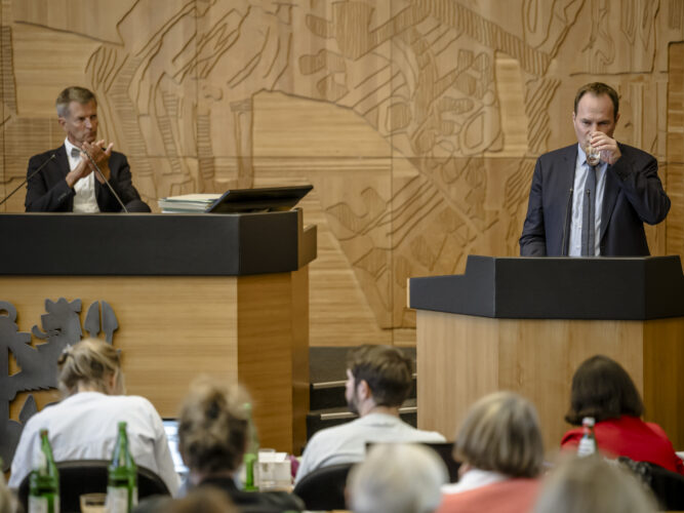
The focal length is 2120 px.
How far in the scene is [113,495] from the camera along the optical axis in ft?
17.9

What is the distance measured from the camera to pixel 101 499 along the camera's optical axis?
18.2ft

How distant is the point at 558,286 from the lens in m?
8.33

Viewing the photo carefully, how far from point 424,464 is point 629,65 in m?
11.7

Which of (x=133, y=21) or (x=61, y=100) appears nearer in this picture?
(x=61, y=100)

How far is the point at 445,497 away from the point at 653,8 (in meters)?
10.8

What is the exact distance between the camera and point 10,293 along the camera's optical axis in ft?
29.7

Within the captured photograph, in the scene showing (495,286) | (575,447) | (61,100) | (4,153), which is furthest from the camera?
(4,153)

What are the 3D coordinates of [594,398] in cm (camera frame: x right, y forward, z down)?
(77, 650, 44)

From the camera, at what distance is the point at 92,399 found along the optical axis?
265 inches

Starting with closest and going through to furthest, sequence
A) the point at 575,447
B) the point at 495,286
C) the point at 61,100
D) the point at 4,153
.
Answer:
the point at 575,447 → the point at 495,286 → the point at 61,100 → the point at 4,153

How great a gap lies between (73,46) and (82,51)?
2.9 inches

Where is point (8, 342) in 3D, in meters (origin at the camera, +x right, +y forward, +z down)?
(-1.42, 8.98, 0.36)

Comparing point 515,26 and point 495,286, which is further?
point 515,26

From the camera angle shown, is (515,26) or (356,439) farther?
(515,26)

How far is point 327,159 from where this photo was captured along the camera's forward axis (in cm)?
1517

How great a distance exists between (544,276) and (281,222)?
60.6 inches

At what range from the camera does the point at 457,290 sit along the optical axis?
8714 mm

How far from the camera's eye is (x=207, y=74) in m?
14.9

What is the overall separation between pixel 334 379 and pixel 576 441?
5.61 metres

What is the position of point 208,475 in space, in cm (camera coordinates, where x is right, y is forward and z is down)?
(-31, 493, 51)

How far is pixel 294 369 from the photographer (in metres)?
9.94

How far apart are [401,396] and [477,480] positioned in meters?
1.78
